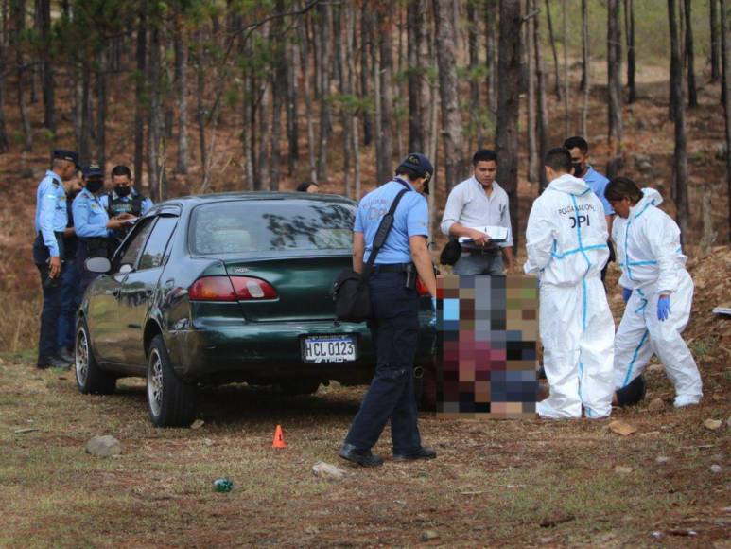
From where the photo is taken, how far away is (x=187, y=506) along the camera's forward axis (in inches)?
243

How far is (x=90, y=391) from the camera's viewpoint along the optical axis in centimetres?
1126

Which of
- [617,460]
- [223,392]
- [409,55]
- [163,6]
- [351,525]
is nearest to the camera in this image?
[351,525]

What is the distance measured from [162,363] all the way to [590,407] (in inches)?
122

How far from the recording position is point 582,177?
10.9 meters

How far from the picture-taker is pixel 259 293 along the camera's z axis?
8.25 meters

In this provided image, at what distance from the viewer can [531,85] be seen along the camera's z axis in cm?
4619

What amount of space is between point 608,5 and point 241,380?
31128 millimetres

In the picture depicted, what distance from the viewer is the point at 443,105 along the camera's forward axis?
61.8 feet

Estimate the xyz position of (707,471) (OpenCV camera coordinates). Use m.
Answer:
(1.78, 1.03, 6.43)

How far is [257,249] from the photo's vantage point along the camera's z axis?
862 centimetres

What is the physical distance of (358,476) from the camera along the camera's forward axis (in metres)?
6.91

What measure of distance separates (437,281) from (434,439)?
1238 mm

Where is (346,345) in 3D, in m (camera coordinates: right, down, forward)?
(-0.13, 0.47, 8.30)

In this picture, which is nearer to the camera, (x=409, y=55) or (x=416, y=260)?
(x=416, y=260)

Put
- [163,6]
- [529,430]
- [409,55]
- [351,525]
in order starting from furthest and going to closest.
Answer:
[409,55], [163,6], [529,430], [351,525]

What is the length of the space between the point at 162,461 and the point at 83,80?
102 ft

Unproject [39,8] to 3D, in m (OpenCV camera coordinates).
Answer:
(-11.95, -9.75, 45.25)

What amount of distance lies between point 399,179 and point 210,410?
3.63 metres

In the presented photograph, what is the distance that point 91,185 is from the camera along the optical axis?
42.6ft

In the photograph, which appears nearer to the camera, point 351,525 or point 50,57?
point 351,525

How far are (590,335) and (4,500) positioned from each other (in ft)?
14.9
